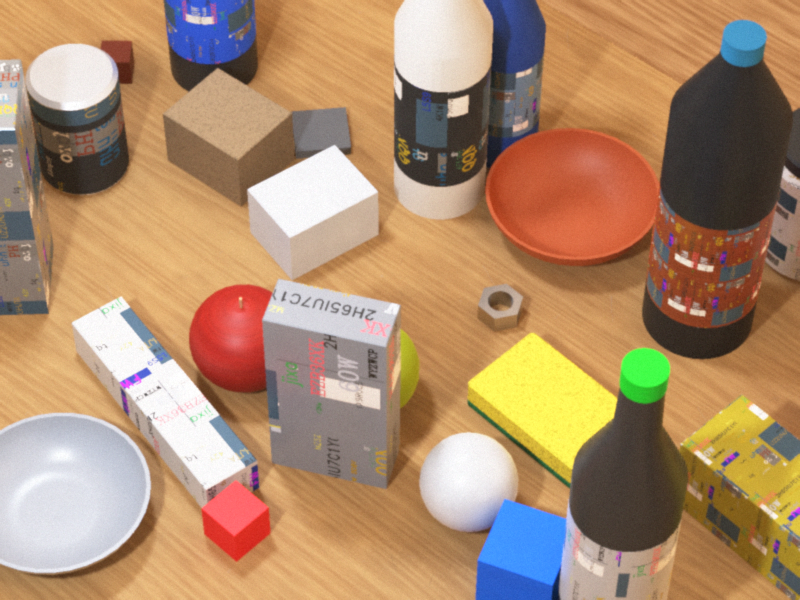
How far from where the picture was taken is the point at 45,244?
180.8 centimetres

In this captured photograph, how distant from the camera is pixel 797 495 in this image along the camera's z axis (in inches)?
63.98

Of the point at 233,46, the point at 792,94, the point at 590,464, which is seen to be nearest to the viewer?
the point at 590,464

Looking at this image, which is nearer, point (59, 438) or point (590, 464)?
point (590, 464)

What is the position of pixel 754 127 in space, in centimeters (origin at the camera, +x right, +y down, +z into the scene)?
(24.8, -12.1, 160.4)

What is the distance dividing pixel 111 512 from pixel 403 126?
15.19 inches

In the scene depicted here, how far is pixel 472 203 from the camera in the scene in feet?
6.178

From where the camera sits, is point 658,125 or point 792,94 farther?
point 792,94

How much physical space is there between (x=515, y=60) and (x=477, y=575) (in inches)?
17.00

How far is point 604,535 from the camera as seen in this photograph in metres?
1.495

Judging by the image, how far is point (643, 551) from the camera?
1.505 meters

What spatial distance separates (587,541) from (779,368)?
340mm

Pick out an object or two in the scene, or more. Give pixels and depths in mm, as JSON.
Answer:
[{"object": "box", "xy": [313, 212], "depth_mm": 1814}]

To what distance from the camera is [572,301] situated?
182.8cm

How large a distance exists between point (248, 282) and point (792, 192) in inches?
17.18

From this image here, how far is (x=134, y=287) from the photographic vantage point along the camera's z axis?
6.020ft

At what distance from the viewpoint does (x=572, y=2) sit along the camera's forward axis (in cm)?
333.8

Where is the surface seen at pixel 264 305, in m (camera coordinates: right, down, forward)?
(-0.102, 0.004, 1.729)
